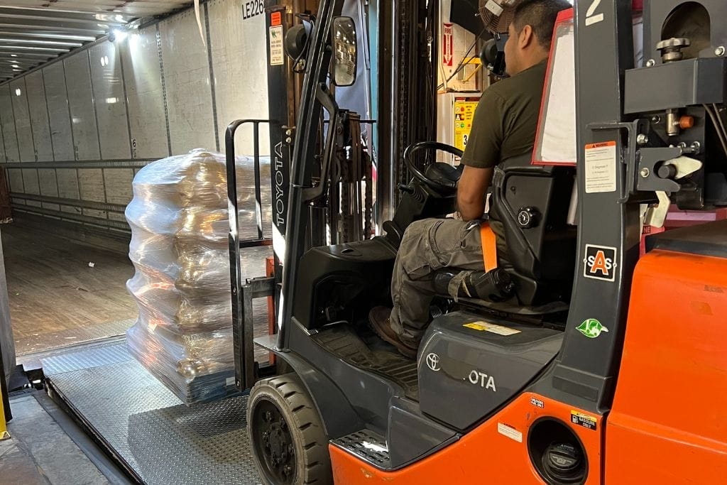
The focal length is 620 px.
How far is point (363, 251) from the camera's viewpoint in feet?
9.81

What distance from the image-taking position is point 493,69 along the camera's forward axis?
2.47 m

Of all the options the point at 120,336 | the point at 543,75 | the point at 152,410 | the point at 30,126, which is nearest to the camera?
the point at 543,75

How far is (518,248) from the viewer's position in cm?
200

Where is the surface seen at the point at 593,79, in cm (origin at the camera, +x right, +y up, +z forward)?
(58, 41, 157)

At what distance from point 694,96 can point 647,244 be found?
1.46ft

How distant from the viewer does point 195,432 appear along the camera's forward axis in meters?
3.64

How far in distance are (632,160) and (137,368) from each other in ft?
13.8

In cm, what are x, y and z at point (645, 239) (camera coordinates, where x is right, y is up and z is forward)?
(75, 1, 165)

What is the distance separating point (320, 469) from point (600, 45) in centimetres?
204

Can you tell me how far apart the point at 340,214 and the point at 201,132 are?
18.1 ft

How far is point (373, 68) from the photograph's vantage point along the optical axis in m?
4.52

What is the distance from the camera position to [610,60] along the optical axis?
60.2 inches

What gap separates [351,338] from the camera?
293cm

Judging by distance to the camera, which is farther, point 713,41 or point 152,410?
point 152,410

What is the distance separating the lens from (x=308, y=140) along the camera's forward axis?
2.82m

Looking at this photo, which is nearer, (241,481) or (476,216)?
(476,216)

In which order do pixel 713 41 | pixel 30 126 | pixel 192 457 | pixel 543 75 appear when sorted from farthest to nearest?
1. pixel 30 126
2. pixel 192 457
3. pixel 543 75
4. pixel 713 41

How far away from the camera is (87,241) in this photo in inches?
494

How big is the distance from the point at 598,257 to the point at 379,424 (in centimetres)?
140

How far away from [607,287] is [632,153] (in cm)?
34

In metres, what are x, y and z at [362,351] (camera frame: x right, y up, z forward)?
(0.00, -0.50, 2.85)
